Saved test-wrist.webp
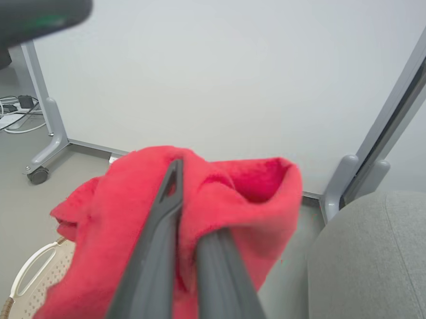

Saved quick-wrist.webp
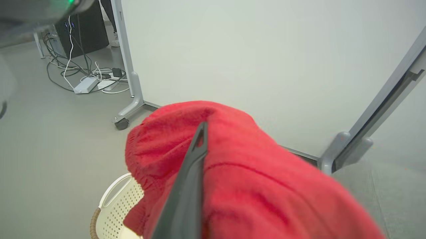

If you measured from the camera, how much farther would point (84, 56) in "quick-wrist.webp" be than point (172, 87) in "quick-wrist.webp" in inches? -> 24.7 in
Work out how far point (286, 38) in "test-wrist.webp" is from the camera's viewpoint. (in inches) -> 20.3 in
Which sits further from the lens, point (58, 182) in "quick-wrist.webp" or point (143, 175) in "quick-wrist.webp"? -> point (58, 182) in "quick-wrist.webp"
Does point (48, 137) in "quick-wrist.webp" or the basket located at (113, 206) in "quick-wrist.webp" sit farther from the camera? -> point (48, 137) in "quick-wrist.webp"
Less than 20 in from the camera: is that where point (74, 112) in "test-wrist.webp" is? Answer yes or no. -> no
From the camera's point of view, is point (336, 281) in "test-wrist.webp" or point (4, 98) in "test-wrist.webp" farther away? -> point (4, 98) in "test-wrist.webp"
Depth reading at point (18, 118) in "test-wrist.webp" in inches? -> 38.4 in
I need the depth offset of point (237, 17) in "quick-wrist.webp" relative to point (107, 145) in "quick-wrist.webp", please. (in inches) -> -9.1 in
